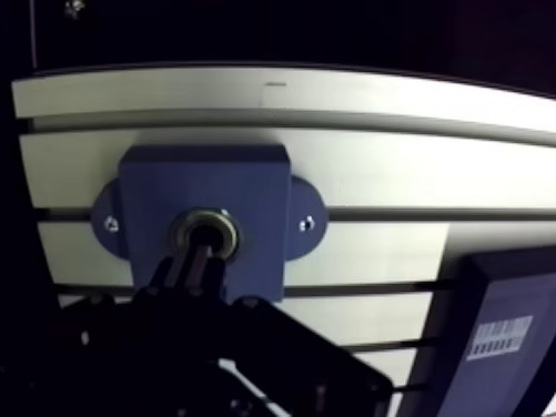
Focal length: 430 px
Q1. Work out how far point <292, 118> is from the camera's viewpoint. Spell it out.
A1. Twenty centimetres

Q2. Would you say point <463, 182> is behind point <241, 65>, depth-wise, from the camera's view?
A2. Yes

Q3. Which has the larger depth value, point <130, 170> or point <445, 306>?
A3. Point <445, 306>

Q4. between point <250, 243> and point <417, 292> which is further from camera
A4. Point <417, 292>

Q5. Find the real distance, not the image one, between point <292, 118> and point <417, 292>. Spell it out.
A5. Thirteen centimetres

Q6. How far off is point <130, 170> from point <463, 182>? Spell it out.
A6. Seventeen centimetres

